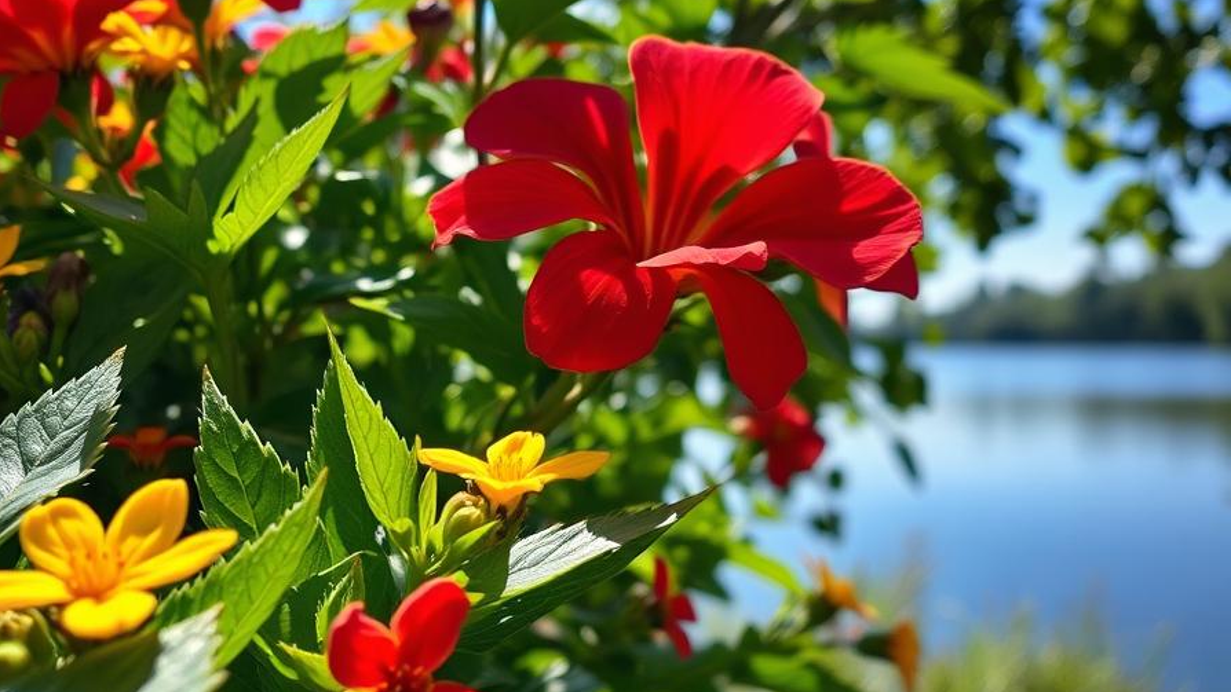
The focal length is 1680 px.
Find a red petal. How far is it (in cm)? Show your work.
Pixel: (825, 218)
Opposite edges: (723, 209), (921, 224)
Size in the image = sqrt((921 - 723)^2 + (224 - 209)^2) = 199 px
True size ≈ 4.1 cm
Depth = focal length * true size / size in the image = 1680 * 4.1 / 199 = 34.6 cm
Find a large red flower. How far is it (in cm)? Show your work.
Pixel: (675, 205)
Opposite edges: (446, 189), (920, 231)
Size in the image = sqrt((920 - 446)^2 + (231 - 189)^2) = 476 px
True size ≈ 9.9 cm
Depth = focal length * true size / size in the image = 1680 * 9.9 / 476 = 34.9 cm
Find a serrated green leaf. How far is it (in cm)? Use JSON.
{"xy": [7, 475], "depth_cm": 31.3}
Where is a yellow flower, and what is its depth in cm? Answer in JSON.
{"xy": [98, 561], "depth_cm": 27.1}
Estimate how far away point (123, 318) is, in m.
0.381
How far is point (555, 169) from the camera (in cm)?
35.1
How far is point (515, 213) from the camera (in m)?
0.339
